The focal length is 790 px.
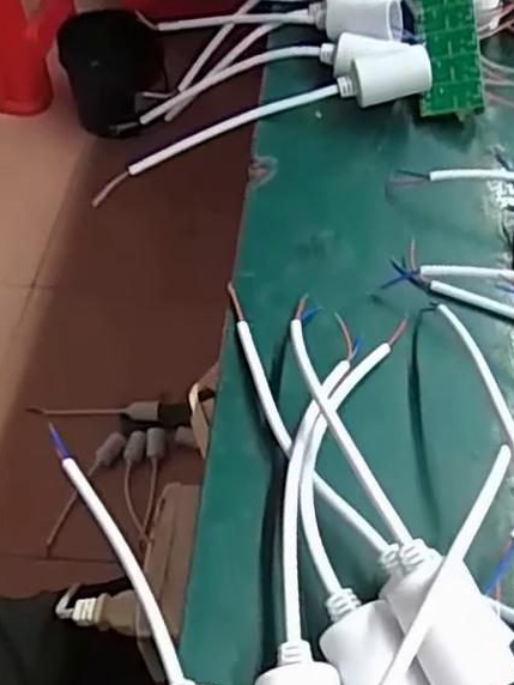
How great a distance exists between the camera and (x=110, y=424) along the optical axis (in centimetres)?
126.9

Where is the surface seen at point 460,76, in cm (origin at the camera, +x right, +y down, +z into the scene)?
(12.5, -16.1, 48.3)

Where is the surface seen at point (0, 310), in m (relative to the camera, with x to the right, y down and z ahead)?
(-0.465, -0.054, 1.532)

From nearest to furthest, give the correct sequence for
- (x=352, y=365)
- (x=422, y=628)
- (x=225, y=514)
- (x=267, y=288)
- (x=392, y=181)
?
(x=422, y=628)
(x=225, y=514)
(x=352, y=365)
(x=267, y=288)
(x=392, y=181)

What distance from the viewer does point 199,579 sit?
296 millimetres

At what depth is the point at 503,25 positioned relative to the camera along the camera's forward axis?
500 millimetres

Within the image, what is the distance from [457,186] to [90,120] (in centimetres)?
151.0

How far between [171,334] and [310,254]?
110.0cm

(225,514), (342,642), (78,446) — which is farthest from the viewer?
(78,446)

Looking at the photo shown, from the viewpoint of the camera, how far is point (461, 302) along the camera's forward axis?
386 millimetres

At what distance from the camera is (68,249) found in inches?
61.97

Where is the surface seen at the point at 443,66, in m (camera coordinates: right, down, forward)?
(0.117, -0.170, 0.494)

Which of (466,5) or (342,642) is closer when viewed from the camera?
(342,642)

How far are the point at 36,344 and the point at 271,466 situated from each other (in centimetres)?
124.9

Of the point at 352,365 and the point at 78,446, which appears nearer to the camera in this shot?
the point at 352,365

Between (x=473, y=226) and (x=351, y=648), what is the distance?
0.257m

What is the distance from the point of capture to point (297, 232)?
0.412m

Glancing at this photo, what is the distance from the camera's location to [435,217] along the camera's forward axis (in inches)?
17.10

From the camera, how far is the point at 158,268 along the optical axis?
155.9 centimetres

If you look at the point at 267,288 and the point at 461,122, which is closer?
the point at 267,288

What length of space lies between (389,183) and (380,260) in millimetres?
57

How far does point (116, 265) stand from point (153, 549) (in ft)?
3.917

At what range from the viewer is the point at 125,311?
1.526 meters
